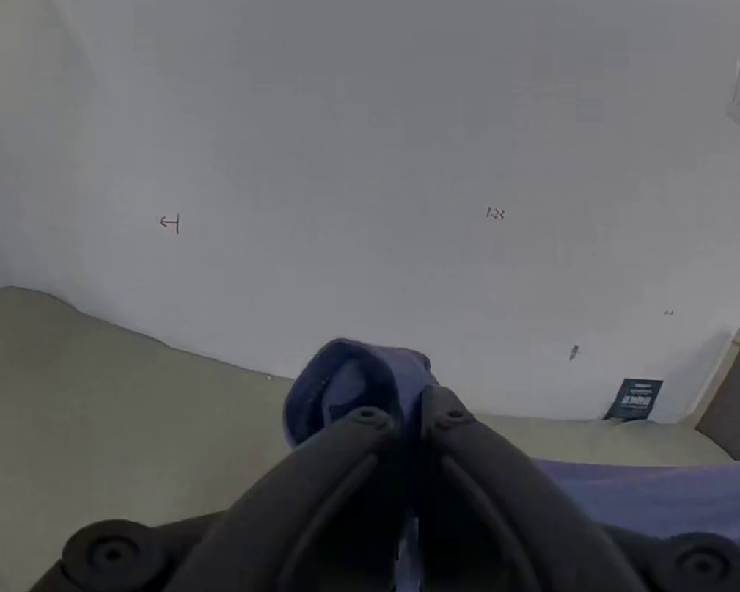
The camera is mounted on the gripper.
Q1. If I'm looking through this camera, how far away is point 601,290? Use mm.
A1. 893

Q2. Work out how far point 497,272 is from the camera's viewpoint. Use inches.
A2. 33.6

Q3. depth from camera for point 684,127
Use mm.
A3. 731

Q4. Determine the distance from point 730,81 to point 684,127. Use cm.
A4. 22.3

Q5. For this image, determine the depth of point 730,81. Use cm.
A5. 67.8

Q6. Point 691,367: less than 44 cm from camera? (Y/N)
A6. N

